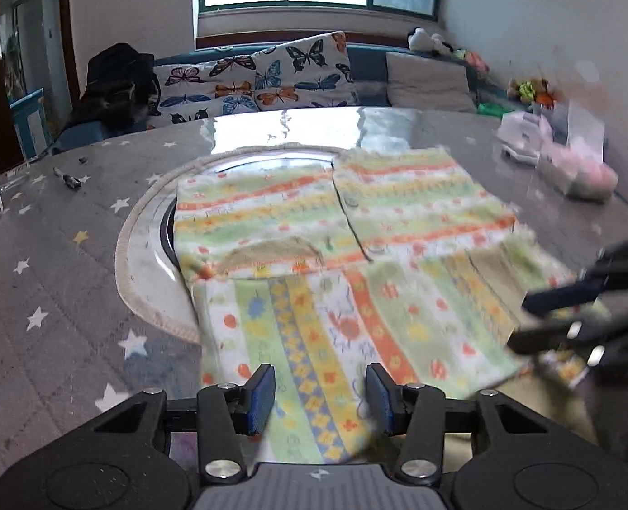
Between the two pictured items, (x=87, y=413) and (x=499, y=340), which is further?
(x=499, y=340)

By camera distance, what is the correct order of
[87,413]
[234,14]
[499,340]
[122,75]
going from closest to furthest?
1. [87,413]
2. [499,340]
3. [122,75]
4. [234,14]

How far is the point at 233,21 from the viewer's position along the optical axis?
2063 mm

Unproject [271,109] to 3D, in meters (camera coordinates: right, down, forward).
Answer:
(-0.237, -0.813, 1.739)

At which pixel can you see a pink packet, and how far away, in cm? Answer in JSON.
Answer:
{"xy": [582, 177], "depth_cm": 36.6}

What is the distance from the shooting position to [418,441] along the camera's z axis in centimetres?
6.7

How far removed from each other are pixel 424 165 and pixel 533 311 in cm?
24.1

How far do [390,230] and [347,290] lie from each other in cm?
10.6

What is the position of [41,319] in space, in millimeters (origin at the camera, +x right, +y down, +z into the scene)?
(-219, 44, 201)

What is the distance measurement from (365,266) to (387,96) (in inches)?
83.47

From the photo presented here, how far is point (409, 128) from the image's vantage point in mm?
538

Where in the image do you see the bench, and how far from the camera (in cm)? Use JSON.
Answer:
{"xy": [48, 290], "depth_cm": 22.7}

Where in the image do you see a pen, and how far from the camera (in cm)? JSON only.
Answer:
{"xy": [67, 180], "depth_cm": 38.1}

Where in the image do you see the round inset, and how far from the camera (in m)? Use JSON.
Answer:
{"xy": [148, 253], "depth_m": 0.266}

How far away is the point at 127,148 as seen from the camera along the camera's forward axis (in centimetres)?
47.4

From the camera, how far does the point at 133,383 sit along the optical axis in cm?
17.0

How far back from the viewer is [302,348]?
0.177 meters

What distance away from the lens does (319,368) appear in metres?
0.167

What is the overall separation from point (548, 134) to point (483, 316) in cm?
51.6

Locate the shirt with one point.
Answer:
[342, 262]

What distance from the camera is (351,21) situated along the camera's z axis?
227.5 centimetres

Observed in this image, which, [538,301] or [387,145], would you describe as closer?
[538,301]
